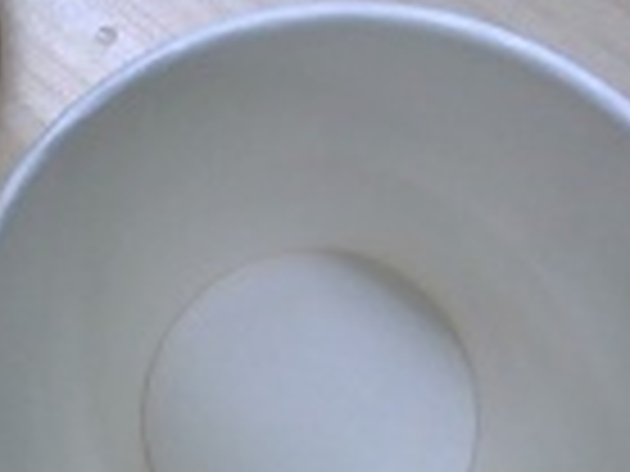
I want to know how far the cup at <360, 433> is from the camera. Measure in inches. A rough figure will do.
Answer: The depth is 6 in.
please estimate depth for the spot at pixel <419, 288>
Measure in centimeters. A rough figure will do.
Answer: Its depth is about 14 cm.
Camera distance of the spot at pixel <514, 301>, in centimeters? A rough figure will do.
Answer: Close to 12 cm.
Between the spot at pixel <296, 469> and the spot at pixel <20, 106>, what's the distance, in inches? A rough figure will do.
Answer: Best guess: 3 in.
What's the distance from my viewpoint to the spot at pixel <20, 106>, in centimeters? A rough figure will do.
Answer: 16 cm or so.
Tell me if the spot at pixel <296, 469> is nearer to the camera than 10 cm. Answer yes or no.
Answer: no
